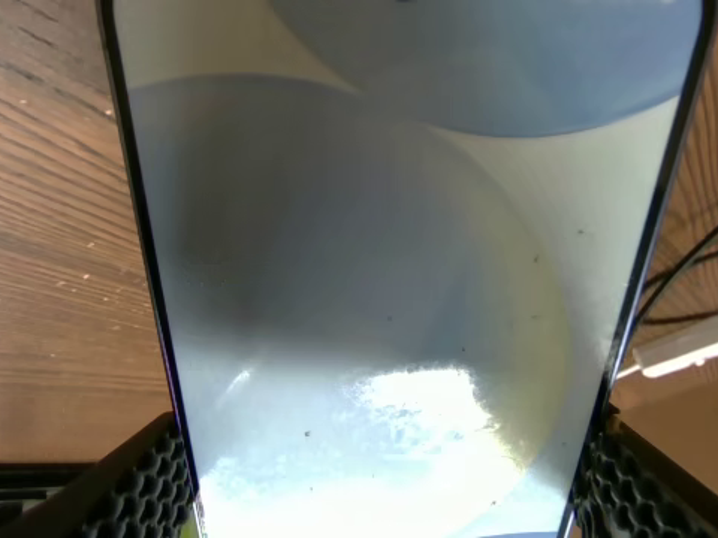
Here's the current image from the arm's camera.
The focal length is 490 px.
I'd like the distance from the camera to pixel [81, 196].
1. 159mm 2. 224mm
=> 1.
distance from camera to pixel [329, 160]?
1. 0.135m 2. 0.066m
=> 2.
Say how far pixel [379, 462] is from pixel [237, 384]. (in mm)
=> 30mm
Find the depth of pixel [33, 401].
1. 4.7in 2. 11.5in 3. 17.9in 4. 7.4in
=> 2.
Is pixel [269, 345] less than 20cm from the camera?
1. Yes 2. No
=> 1.
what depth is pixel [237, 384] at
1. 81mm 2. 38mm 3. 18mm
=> 1.
